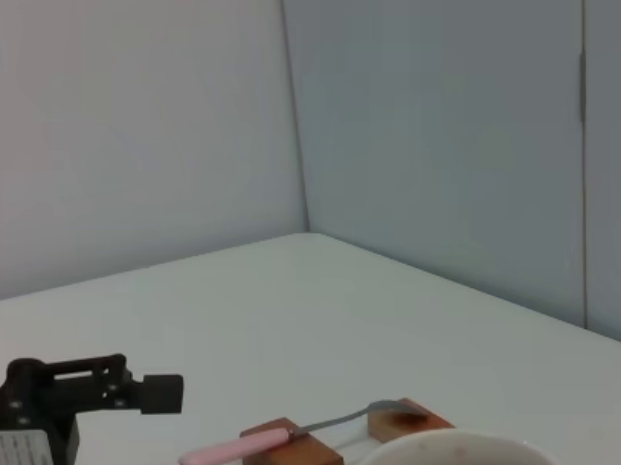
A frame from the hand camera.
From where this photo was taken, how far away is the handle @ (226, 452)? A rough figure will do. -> Roughly 47 centimeters from the viewpoint.
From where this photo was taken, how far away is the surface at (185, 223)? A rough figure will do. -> Roughly 96 centimeters from the viewpoint.
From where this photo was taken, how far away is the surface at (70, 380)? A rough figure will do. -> Roughly 44 centimeters from the viewpoint.
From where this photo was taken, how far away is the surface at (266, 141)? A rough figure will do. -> Roughly 99 centimeters from the viewpoint.
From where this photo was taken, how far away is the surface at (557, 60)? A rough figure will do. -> Roughly 64 centimeters from the viewpoint.
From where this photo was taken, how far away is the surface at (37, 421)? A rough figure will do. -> Roughly 43 centimeters from the viewpoint.
